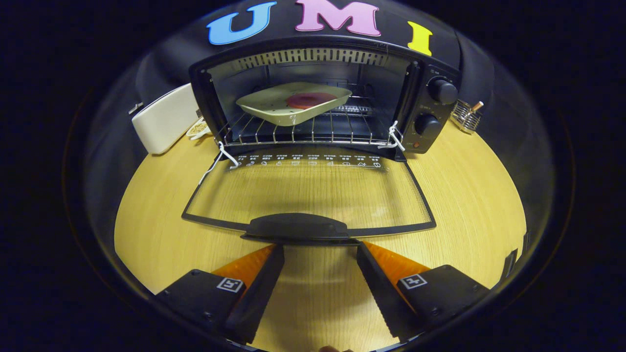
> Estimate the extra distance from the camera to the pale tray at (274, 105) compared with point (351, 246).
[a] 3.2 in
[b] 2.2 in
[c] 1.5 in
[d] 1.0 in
[d] 1.0 in
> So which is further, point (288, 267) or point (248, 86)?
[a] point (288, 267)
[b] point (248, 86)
[b] point (248, 86)
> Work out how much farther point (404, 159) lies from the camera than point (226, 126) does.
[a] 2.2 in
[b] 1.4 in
[b] 1.4 in
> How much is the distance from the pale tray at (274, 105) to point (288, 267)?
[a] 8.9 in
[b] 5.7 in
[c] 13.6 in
[a] 8.9 in
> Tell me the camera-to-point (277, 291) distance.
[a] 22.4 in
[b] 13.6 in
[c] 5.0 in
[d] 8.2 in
[c] 5.0 in
